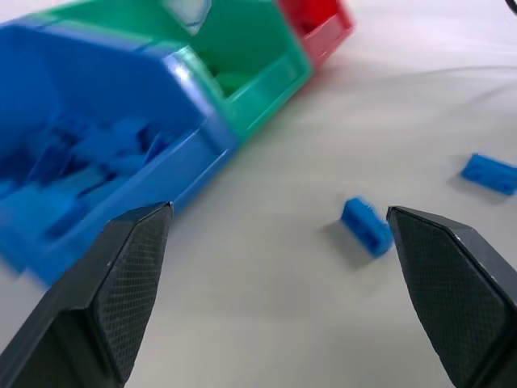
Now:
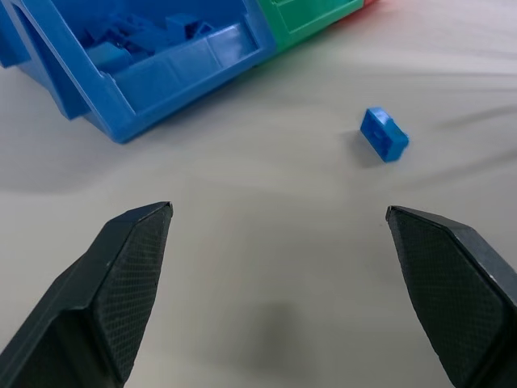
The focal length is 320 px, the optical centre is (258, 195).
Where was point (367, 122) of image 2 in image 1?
[348, 215]
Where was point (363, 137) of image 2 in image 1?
[346, 227]
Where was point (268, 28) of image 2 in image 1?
[228, 130]
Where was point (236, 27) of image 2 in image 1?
[194, 135]
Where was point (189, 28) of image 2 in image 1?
[141, 133]
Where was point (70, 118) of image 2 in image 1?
[19, 273]
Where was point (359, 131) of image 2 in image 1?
[341, 221]
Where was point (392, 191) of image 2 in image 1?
[390, 294]
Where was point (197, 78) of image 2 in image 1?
hidden
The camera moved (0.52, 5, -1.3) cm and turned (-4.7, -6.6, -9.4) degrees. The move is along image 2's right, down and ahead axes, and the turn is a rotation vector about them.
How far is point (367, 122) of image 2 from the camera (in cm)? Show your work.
Same point in image 1: (348, 215)
Lens distortion: small
Without the rotation = (348, 215) rotated by (4.7, 6.6, 9.4) degrees = (386, 207)
Shift in y = 207 − 122 = 85 px
Pixels from centre = 207 − 195 = 12 px
Depth = (focal length × move down − pixels from centre × move ahead) / shift = (320 × 5 − 12 × (-1.3)) / 85 = (1600 − (-15.6)) / 85 = 1615.6 / 85 = 19.0 cm
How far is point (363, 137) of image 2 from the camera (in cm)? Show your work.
Same point in image 1: (346, 227)
Lens distortion: small
Without the rotation = (346, 227) rotated by (4.7, 6.6, 9.4) degrees = (382, 219)
Shift in y = 219 − 137 = 82 px
Pixels from centre = 219 − 195 = 24 px
Depth = (focal length × move down − pixels from centre × move ahead) / shift = (320 × 5 − 24 × (-1.3)) / 82 = (1600 − (-31.2)) / 82 = 1631.2 / 82 = 19.9 cm
